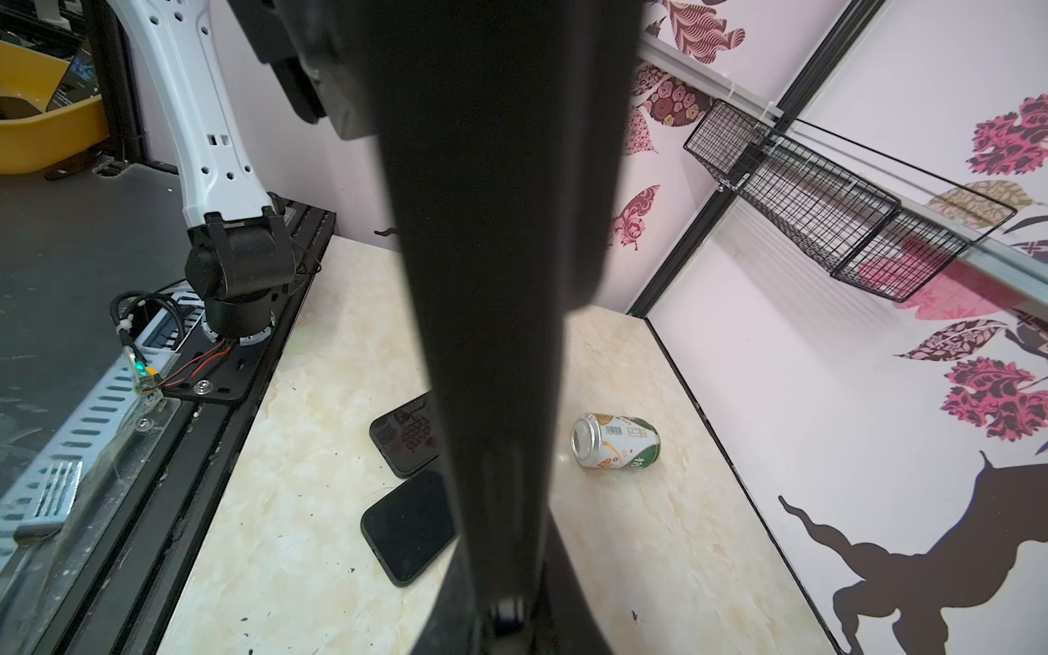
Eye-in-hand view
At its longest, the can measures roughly 12.2 cm.
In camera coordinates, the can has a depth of 47.4 cm.
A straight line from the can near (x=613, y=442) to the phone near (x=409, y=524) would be 26.1 cm long.
